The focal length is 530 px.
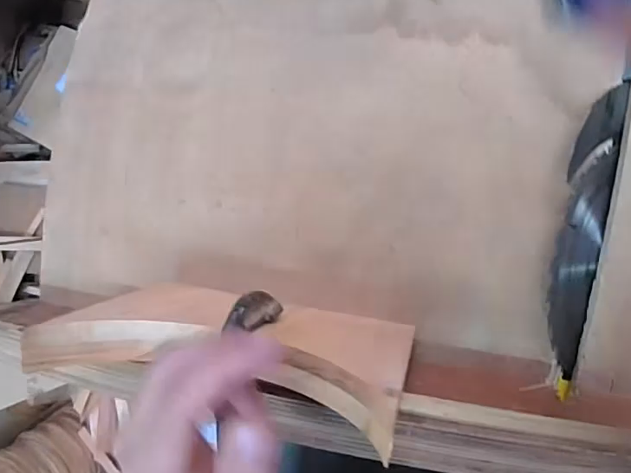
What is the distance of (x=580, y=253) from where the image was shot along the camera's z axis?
0.44 m

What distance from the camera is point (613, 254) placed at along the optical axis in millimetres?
437

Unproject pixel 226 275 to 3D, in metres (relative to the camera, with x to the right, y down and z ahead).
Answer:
(-0.088, 0.037, 0.525)

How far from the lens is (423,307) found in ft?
1.57

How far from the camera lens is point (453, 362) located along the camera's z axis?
454 millimetres

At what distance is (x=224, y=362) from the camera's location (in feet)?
0.66

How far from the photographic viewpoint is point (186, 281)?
535 millimetres

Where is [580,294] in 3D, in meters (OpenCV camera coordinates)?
(0.248, 0.050, 0.454)

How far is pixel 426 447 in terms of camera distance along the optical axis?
378 mm

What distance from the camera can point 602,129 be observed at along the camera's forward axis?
433 millimetres

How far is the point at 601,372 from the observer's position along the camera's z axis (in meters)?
0.44

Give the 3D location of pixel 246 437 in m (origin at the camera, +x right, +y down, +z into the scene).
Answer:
(-0.029, 0.075, 0.192)
